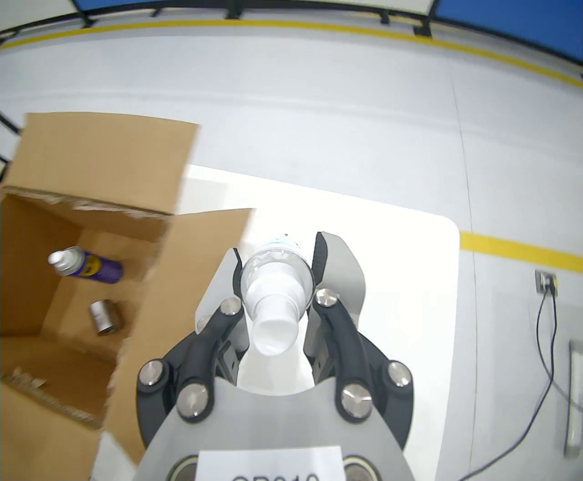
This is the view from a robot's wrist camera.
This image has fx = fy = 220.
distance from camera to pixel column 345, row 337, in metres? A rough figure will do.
0.07 m.

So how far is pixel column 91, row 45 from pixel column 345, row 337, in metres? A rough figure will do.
2.94 m.

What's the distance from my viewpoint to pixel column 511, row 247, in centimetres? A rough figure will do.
100 cm.

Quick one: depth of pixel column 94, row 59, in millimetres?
1624 mm.

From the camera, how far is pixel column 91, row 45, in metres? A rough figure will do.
1.71 m.

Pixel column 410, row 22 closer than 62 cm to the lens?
No.

